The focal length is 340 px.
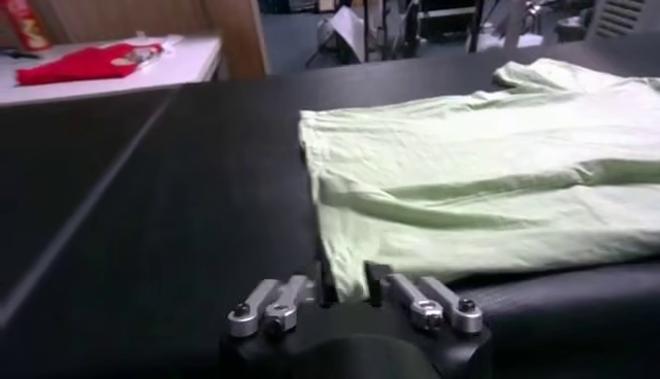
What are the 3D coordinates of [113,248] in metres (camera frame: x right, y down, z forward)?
(-0.201, 0.054, 0.311)

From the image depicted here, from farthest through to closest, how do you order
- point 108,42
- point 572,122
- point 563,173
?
1. point 108,42
2. point 572,122
3. point 563,173

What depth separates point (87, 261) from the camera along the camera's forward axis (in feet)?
0.988

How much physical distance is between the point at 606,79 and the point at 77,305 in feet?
2.377

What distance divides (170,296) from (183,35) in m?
1.058

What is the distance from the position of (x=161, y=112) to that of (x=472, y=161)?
49.5 cm

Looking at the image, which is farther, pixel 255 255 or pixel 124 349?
pixel 255 255

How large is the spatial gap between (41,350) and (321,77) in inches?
21.80

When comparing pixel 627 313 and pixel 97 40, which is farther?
pixel 97 40

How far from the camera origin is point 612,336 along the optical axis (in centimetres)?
21.5

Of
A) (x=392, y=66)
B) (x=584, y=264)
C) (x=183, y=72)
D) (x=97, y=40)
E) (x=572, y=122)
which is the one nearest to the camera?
(x=584, y=264)

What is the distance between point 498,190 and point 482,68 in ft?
1.288

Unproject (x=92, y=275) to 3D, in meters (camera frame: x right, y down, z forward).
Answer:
(-0.204, 0.073, 0.287)

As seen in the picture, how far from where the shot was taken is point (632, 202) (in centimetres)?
29.5

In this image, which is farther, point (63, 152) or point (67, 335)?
point (63, 152)

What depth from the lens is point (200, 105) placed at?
582 mm

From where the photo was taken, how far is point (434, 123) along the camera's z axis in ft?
1.493

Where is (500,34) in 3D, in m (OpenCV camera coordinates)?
(1.404, -1.289, 2.776)

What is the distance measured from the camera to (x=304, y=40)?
4297 millimetres

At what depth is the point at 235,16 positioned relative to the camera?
3.581ft

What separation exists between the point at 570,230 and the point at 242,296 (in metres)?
0.268

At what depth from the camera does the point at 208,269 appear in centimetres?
28.3

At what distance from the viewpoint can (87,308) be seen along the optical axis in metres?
0.260
